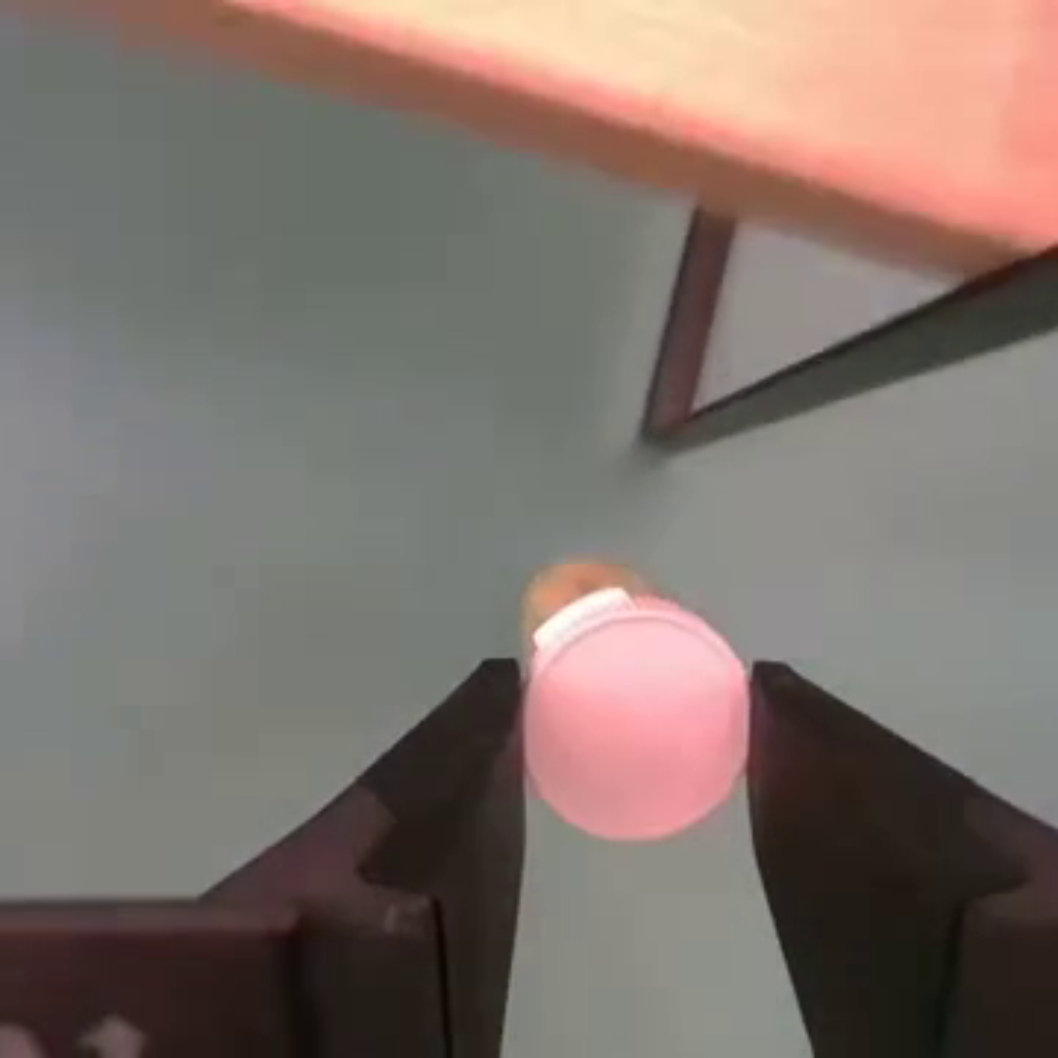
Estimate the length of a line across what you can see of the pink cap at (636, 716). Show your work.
Actual span ≈ 2.7 cm
Opposite edges: (632, 839), (641, 596)
Span in pixels = √((641 - 632)² + (839 - 596)²) = 243 px
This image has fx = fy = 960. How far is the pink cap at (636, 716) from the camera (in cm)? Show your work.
Depth = focal length · actual span / span in pixels = 960 · 2.7 / 243 = 10.7 cm
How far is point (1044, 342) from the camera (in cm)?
23.5
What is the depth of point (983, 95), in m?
0.075
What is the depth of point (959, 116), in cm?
7.5
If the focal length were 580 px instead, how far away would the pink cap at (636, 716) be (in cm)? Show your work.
Depth = focal length · actual span / span in pixels = 580 · 2.7 / 243 = 6.4 cm
